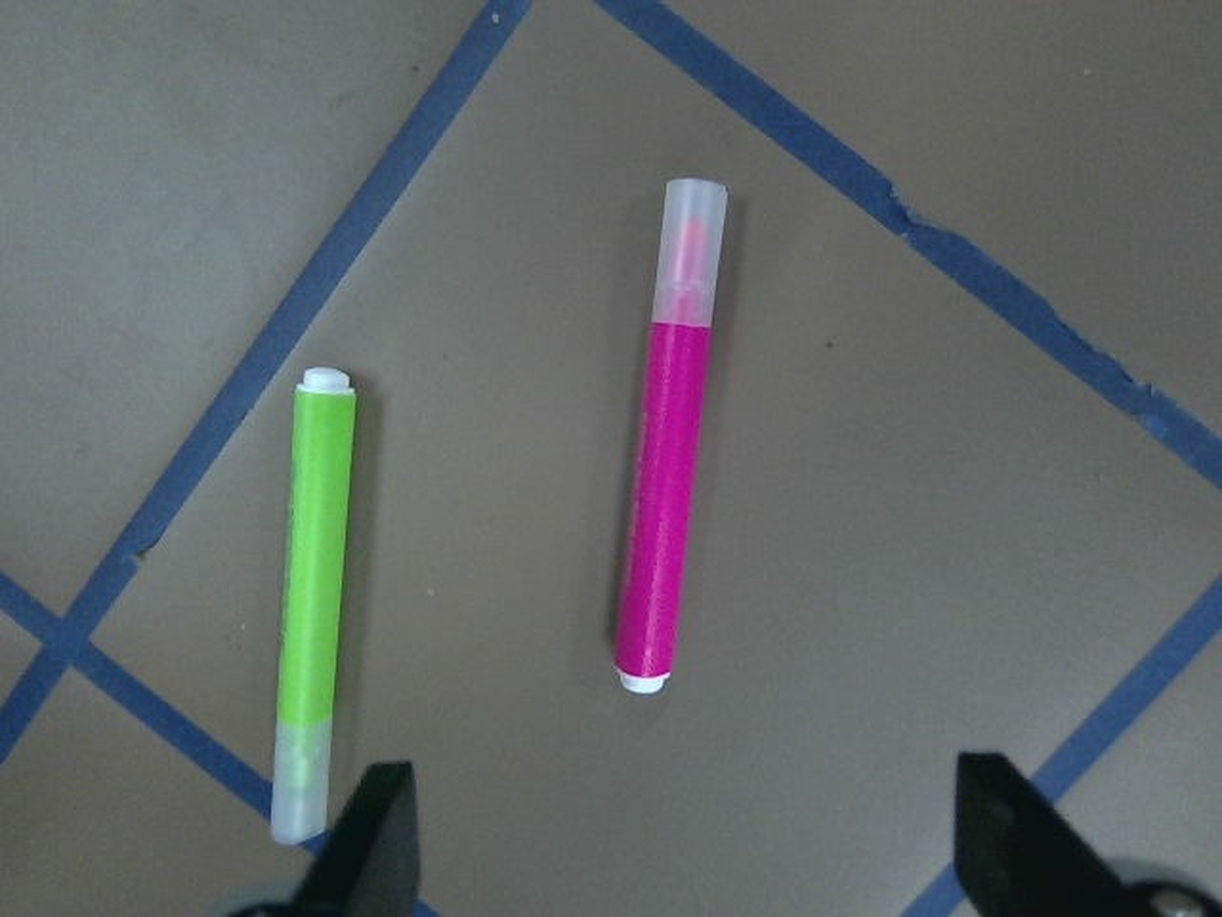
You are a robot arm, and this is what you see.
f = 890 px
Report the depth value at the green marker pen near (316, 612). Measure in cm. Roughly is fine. That's 24 cm.
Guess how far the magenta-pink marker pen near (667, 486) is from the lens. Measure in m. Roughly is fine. Roughly 0.22 m from the viewpoint.
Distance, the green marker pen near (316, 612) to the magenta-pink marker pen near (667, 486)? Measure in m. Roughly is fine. roughly 0.10 m
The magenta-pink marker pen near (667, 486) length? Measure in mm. It's 131 mm long.
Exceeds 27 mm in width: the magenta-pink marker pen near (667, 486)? no
